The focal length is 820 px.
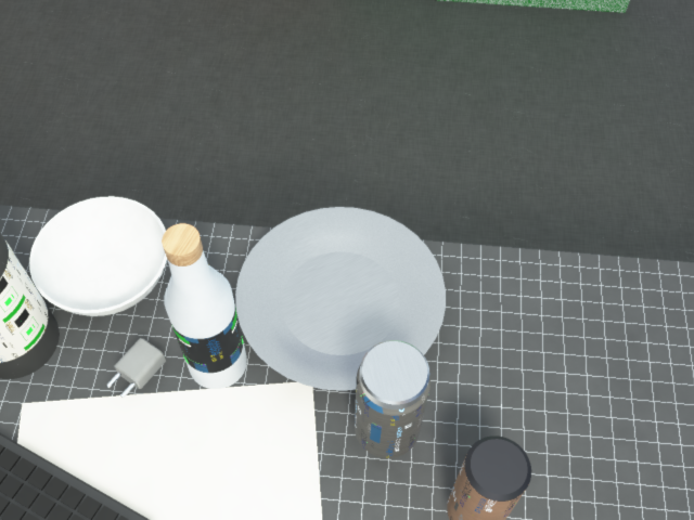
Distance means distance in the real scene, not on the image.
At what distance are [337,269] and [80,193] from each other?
4.138ft

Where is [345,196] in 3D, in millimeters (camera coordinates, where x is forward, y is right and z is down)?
(1972, -4, -153)

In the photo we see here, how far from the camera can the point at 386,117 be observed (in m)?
2.105

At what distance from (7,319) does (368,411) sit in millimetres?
342

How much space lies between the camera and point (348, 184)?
199.1cm

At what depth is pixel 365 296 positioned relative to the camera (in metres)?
0.877

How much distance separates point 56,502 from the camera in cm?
74.9

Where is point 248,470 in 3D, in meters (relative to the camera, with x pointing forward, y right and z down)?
(0.780, -0.094, 0.202)

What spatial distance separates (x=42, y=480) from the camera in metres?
0.757

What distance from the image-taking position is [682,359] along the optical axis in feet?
2.776

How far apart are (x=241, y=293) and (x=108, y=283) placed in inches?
5.89

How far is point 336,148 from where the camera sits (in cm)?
204.9

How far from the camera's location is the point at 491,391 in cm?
82.5

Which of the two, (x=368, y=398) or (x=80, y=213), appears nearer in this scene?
(x=368, y=398)

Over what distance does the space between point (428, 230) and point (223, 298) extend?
125.4 centimetres

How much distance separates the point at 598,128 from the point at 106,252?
1529 millimetres

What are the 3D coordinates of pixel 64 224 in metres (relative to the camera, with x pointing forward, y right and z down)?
(0.881, -0.306, -0.038)

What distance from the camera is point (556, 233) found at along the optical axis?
6.300 feet

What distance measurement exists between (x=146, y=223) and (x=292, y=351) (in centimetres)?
21.6

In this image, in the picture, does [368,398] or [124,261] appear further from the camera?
[124,261]
